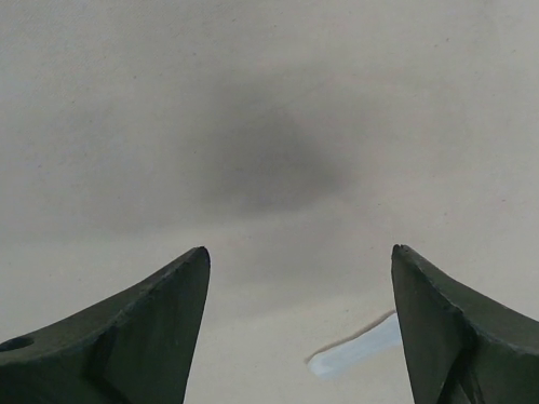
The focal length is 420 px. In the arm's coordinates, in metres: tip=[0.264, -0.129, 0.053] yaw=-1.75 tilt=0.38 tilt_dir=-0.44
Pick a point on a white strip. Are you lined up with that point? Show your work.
White strip: pixel (328, 363)
Going straight down, the gripper lands at: (295, 199)
Offset right in the picture: about 0.016 m
Offset up in the picture: about -0.106 m
Picture right, in the arm's axes = (cos(yaw), sin(yaw)) = (cos(-1.75), sin(-1.75)) = (-0.178, -0.984)
Picture up, in the arm's axes = (-sin(yaw), cos(yaw)) = (0.984, -0.178)
Move = offset right * picture right + offset up * picture up = 0.016 * (-0.178, -0.984) + (-0.106) * (0.984, -0.178) = (-0.107, 0.003) m
Target = tip + move = (0.264, -0.129) + (-0.107, 0.003) = (0.157, -0.126) m
Distance to move = sqrt((-0.107)^2 + 0.003^2) = 0.107 m
Lined up (within 0.02 m)? 0.107 >= 0.02, so no
